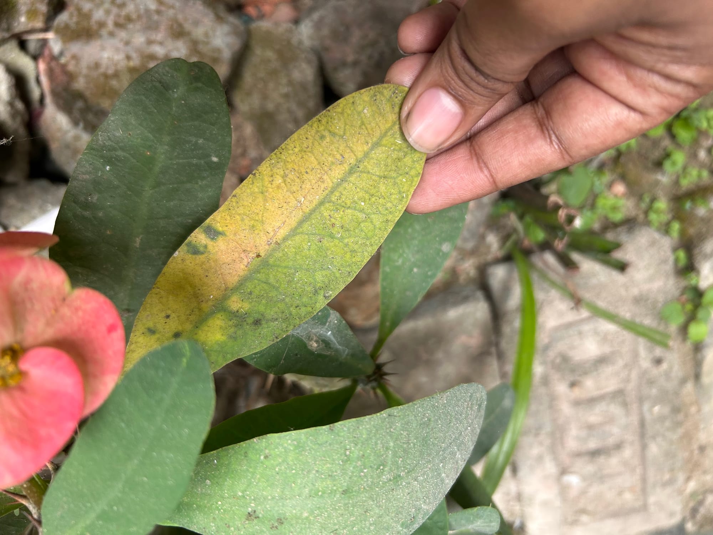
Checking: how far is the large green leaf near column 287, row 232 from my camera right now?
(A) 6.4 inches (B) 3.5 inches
(A) 6.4 inches
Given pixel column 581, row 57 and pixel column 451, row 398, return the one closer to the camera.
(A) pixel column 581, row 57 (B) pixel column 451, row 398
(B) pixel column 451, row 398
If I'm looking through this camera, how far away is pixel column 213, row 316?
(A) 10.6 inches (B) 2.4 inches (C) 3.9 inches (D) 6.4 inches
(D) 6.4 inches
